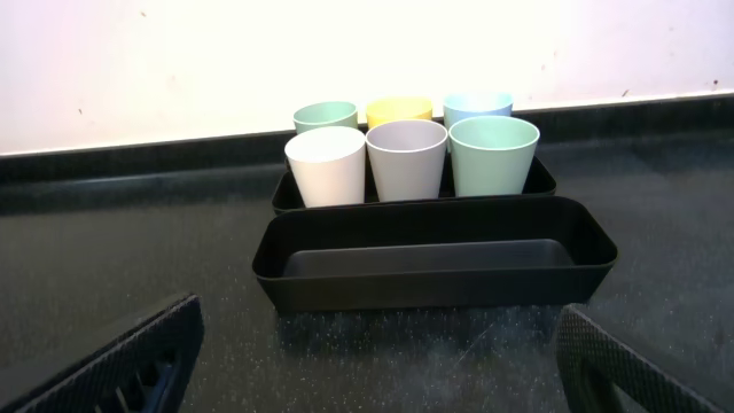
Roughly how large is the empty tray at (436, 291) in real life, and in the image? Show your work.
Physical span ≈ 26.2 cm
Edge pixels: (255, 256), (617, 253)
Apparent span = sqrt((617 - 255)^2 + (256 - 253)^2) = 362 px
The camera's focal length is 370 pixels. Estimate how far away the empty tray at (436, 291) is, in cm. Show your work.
Depth = focal length * physical span / apparent span = 370 * 26.2 / 362 = 26.8 cm
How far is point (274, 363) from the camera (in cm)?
25.9
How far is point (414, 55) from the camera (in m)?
0.432
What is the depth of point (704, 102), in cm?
42.8
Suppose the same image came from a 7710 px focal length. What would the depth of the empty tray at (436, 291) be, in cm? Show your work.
Depth = focal length * physical span / apparent span = 7710 * 26.2 / 362 = 558.0 cm
